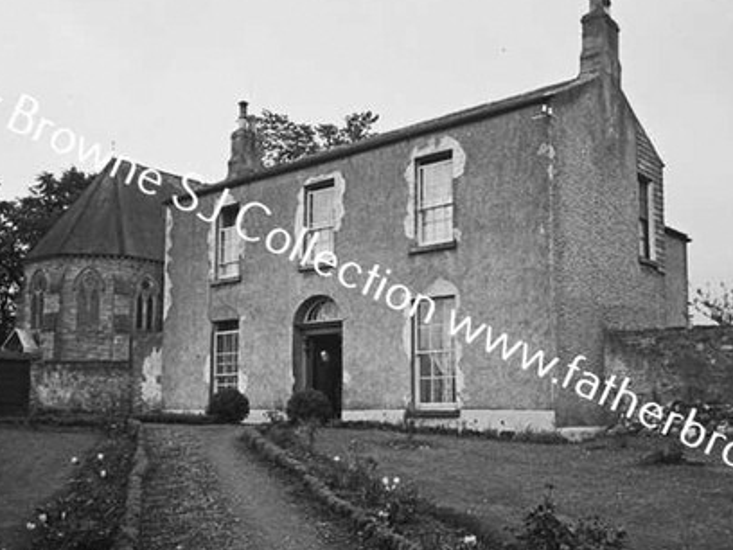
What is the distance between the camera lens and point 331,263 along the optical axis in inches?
763

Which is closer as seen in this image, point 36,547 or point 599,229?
point 36,547

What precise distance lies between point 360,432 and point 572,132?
24.9 ft

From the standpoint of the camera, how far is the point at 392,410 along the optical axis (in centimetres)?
1744

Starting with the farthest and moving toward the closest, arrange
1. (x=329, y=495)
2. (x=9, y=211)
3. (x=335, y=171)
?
(x=9, y=211) → (x=335, y=171) → (x=329, y=495)

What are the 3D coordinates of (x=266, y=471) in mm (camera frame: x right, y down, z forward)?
(-1357, 2693, 10878)

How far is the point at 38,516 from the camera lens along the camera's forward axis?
8.16 meters

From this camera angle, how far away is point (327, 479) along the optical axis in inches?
377

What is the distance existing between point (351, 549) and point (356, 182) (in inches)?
510

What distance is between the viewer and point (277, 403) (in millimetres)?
20132

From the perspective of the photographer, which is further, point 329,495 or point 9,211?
point 9,211

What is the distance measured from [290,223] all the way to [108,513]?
509 inches

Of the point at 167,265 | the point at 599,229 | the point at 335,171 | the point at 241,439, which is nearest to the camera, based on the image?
the point at 241,439

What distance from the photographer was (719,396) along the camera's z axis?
47.9ft

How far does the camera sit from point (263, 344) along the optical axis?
68.3 feet

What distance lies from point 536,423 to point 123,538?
9.58 meters

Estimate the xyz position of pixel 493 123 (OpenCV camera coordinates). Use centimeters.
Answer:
(267, -319, 1662)

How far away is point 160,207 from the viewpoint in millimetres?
38085

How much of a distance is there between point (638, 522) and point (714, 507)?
1.03 meters

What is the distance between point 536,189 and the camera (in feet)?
51.8

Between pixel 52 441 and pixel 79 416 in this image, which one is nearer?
pixel 52 441

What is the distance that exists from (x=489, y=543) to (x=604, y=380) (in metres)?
10.2

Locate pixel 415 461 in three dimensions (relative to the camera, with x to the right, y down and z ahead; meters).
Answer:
(0.73, 2.73, 11.53)
